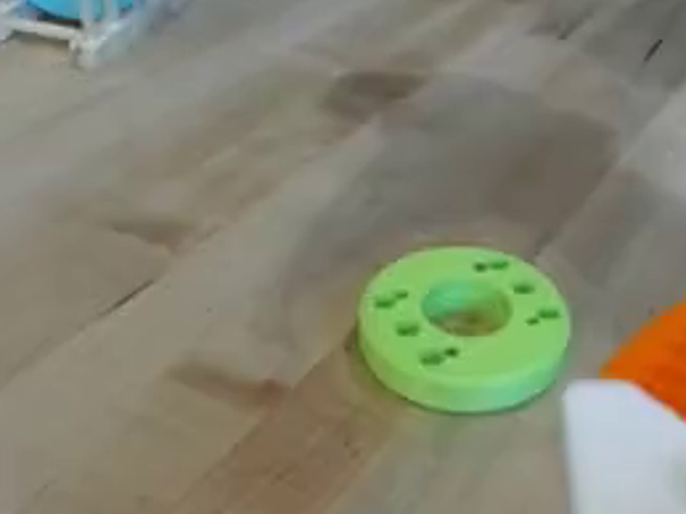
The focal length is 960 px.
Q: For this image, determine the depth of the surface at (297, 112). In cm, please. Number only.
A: 57.3
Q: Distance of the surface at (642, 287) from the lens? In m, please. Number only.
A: 0.444
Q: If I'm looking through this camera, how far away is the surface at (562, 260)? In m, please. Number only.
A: 0.461
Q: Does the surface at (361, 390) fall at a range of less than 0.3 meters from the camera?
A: Nope.
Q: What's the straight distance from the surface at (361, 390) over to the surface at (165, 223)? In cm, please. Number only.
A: 14.6
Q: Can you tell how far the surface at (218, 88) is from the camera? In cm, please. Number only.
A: 59.1
